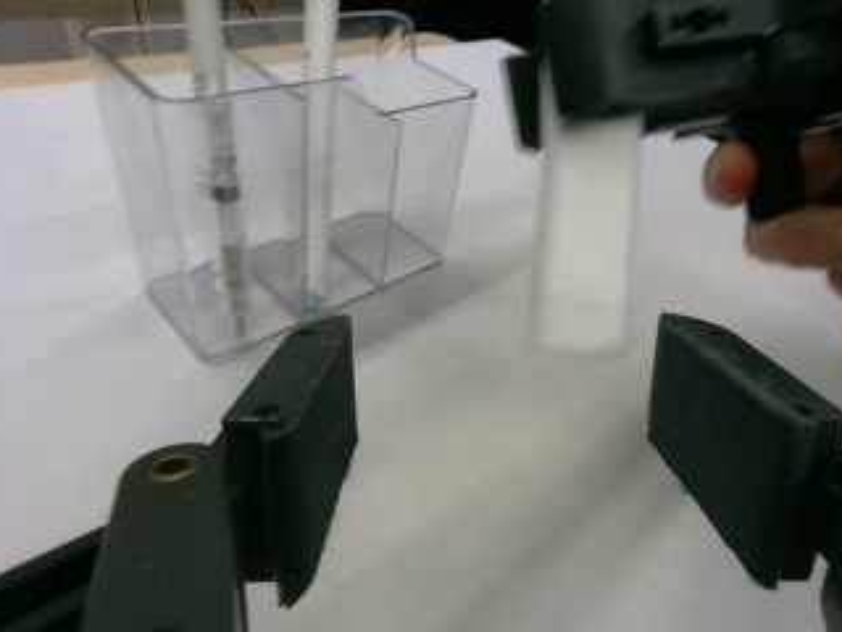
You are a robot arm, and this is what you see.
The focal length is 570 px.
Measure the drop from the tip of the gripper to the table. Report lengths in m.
0.09 meters
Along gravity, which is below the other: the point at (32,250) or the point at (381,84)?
The point at (32,250)
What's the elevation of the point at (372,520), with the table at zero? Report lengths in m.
0.00 meters
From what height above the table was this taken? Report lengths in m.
0.17 meters
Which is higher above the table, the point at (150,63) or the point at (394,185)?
The point at (150,63)
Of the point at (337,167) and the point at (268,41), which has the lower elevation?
The point at (337,167)
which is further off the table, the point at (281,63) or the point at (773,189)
The point at (773,189)
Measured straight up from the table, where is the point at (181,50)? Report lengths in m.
0.09 meters
